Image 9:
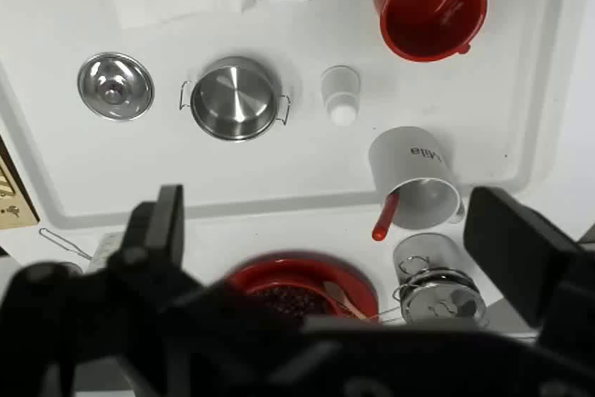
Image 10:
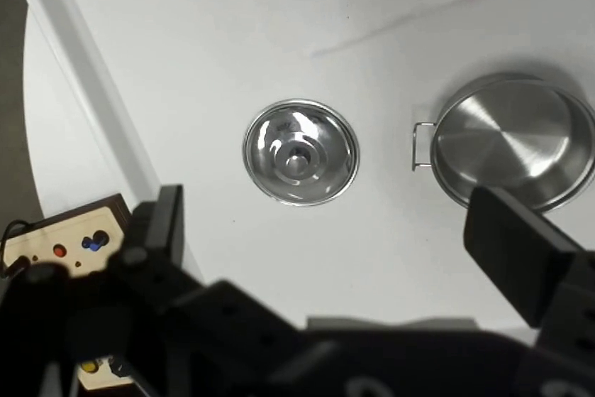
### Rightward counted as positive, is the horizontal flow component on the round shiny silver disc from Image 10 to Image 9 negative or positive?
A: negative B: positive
A

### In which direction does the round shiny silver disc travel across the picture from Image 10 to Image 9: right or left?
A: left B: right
A

